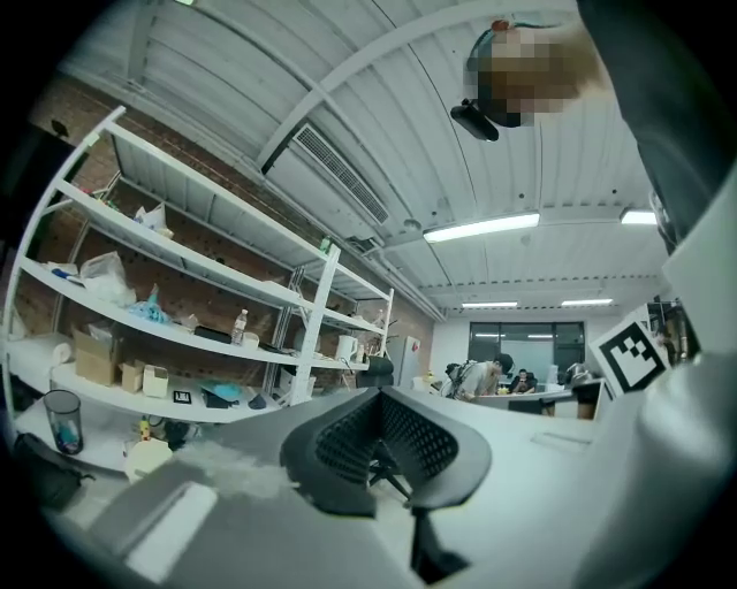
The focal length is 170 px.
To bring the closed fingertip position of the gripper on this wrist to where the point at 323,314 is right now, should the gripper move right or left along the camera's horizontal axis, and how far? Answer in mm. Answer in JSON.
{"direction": "left", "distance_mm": 387}

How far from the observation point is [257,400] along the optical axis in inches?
37.41

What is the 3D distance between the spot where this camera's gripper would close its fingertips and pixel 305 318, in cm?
130.9

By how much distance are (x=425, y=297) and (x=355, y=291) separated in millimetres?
1912

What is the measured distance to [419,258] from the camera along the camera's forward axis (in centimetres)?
277.4

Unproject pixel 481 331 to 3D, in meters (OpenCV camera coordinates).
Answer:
(3.025, 0.948, 4.320)

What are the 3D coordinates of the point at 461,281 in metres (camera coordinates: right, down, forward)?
(1.734, -0.324, 3.188)

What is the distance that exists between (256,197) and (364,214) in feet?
3.748

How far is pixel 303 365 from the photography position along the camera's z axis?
1134 millimetres

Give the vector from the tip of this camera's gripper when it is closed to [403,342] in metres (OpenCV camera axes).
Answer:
(0.441, 0.593, 2.345)

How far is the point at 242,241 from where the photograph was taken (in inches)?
50.26

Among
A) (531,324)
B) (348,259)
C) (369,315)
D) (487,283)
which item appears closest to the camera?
(348,259)

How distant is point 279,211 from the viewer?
1614 mm

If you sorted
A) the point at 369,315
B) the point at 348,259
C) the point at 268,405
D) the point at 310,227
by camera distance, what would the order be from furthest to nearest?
the point at 369,315, the point at 348,259, the point at 310,227, the point at 268,405

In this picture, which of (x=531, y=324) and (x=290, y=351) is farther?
(x=531, y=324)

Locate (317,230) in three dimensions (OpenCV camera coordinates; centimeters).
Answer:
(-67.3, -82.0, 198.8)

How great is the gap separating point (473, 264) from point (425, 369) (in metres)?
3.066

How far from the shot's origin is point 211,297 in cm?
112.3

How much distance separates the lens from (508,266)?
7.803 feet

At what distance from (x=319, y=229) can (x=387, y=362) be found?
1.699 meters

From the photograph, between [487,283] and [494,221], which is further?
[487,283]

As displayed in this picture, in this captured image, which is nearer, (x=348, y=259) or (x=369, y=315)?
(x=348, y=259)

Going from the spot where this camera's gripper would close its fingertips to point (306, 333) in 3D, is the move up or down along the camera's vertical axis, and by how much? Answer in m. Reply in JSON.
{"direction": "down", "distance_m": 0.198}

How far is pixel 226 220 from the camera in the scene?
1.009 metres

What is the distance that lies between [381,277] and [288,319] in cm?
180.7

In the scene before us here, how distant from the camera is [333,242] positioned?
7.011 ft

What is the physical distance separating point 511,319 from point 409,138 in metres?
4.766
